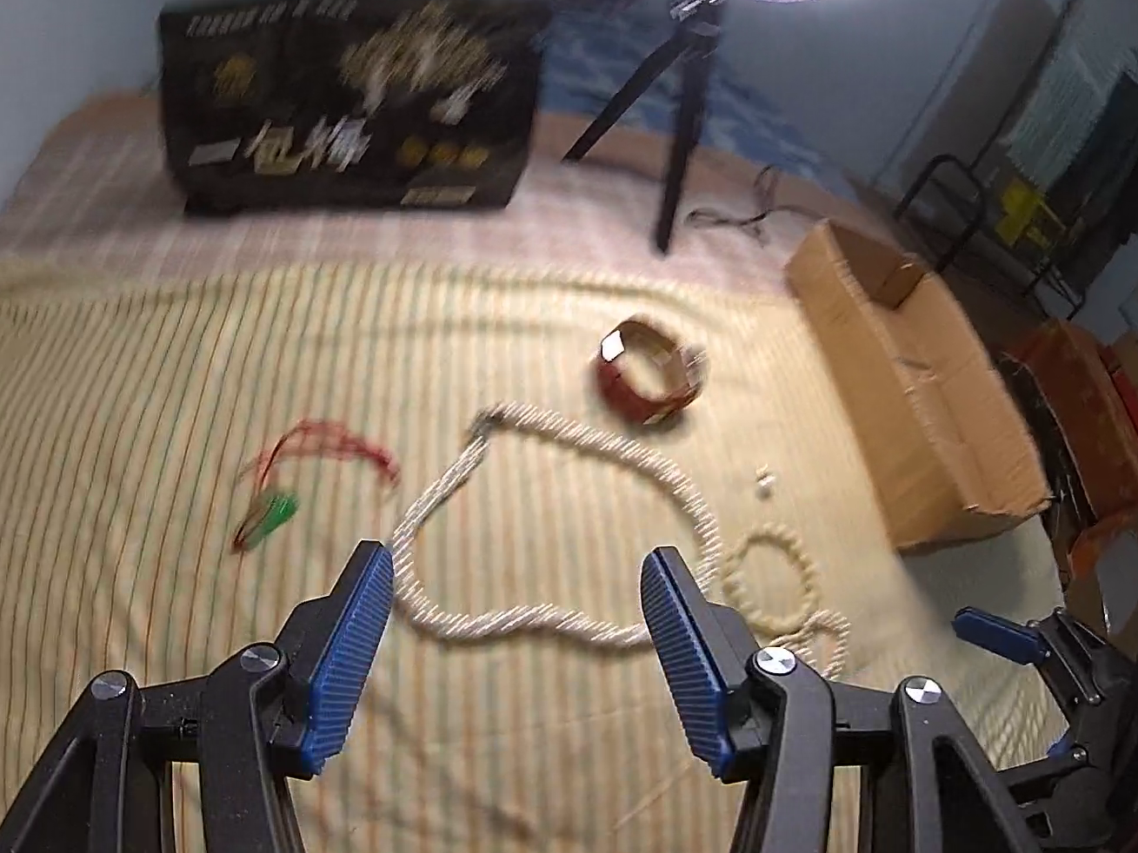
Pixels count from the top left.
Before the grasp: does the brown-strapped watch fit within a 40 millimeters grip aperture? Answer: No
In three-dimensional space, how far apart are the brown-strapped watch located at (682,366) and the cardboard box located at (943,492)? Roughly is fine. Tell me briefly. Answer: ~176 millimeters
